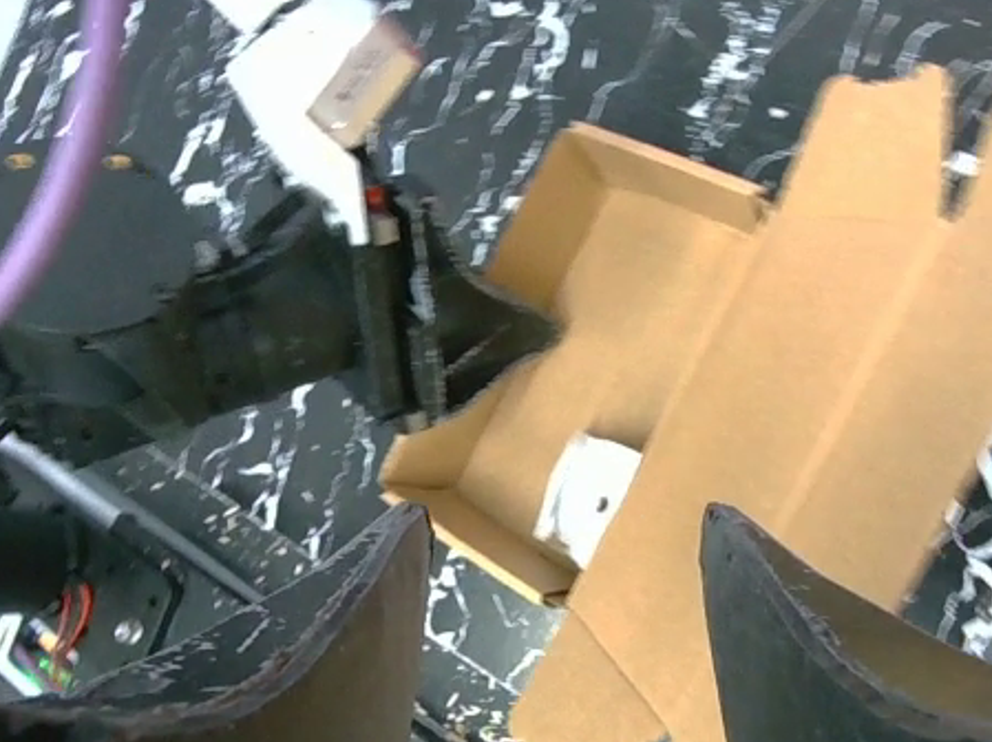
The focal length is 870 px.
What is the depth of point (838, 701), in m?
0.075
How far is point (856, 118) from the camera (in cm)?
28.8
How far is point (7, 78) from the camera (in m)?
0.616
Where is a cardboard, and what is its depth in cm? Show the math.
Pixel: (807, 363)
Edge pixels: (519, 739), (894, 83)
Size in pixels = √((894 − 519)² + (739 − 83)²) = 756 px
Real size ≈ 25.4 cm
Distance = focal length × real size / size in pixels = 870 × 25.4 / 756 = 29.2 cm
